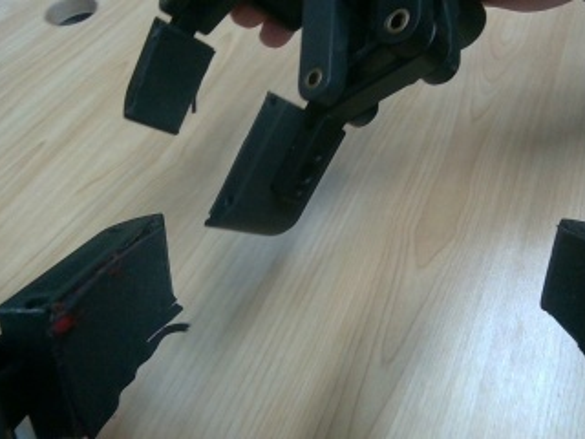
- Could you estimate how far the surface at (2, 52) is from the camera? Round it.
- Maybe 37 cm.
- Please report the distance between the lens and the surface at (525, 291). Round it.
- It's roughly 21 cm from the lens.
- Is the surface at (498, 141) in front of the surface at (578, 377), as seen from the camera? (Y/N)
- N.
- Can you tell how far the surface at (534, 284) is from the camera? Round it.
- Close to 21 cm.
- For the surface at (260, 225) and the surface at (116, 216), which is farther from the camera?
- The surface at (116, 216), I'd say.
